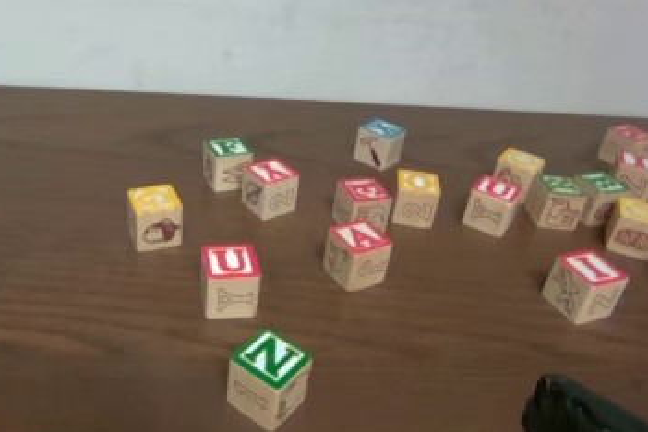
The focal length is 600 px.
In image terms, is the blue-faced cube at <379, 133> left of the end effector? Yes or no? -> no
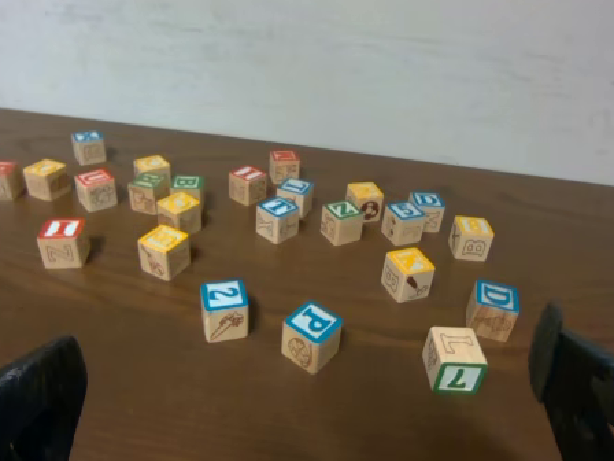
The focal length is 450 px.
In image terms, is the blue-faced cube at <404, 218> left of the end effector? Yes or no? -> no
